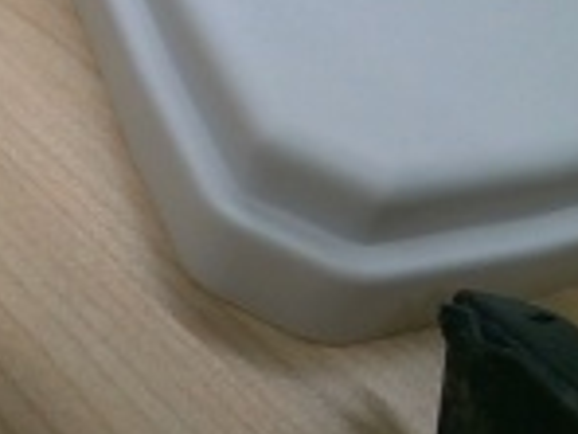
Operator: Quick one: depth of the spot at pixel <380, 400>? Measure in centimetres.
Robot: about 11.6 cm
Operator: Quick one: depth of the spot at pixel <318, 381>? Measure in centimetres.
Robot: about 11.6 cm
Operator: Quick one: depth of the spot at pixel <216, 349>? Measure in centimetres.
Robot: about 11.4 cm
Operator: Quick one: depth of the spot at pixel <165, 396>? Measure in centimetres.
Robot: about 10.9 cm
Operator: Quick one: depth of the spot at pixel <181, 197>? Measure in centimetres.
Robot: about 11.2 cm
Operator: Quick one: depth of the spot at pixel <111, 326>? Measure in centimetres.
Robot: about 11.3 cm
